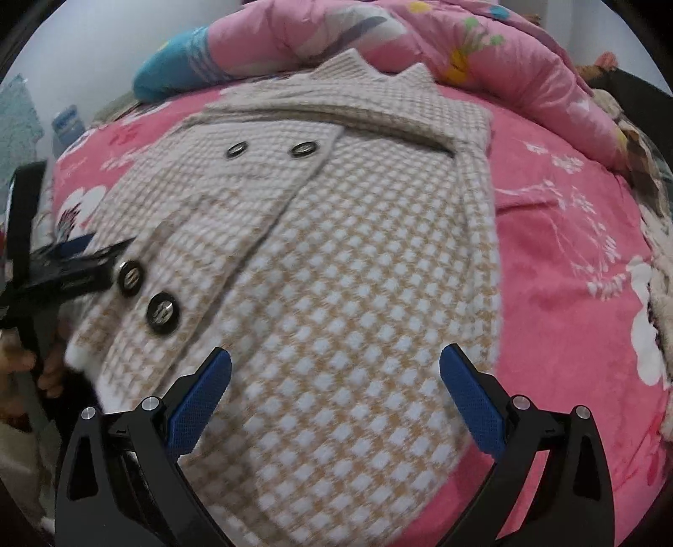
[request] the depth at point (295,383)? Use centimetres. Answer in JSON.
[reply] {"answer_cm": 11.9}
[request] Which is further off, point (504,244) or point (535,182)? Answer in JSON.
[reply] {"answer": "point (535,182)"}
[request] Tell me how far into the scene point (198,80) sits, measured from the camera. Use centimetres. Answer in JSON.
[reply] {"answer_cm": 51.8}
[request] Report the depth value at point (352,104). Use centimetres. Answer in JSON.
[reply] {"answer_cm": 24.5}
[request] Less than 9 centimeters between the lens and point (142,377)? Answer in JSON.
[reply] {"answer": false}
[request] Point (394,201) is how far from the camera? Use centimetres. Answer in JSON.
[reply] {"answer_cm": 18.5}
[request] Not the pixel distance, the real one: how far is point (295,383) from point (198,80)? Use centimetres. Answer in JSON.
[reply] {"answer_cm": 84.1}
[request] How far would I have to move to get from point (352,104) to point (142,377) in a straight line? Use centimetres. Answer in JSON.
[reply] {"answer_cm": 31.6}
